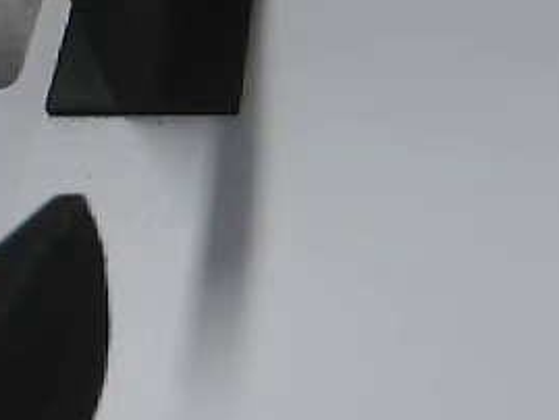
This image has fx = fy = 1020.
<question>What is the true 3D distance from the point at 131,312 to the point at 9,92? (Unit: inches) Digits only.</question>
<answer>4.6</answer>
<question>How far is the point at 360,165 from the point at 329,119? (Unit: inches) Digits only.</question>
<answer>1.0</answer>
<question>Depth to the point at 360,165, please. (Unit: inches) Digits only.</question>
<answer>15.5</answer>
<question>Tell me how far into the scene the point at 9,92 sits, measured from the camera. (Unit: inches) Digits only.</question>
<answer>17.0</answer>
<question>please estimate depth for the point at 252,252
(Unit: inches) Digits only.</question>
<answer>15.0</answer>
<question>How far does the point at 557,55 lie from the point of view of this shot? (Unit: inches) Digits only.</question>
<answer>16.0</answer>
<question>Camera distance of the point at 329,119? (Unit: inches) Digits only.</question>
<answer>15.9</answer>
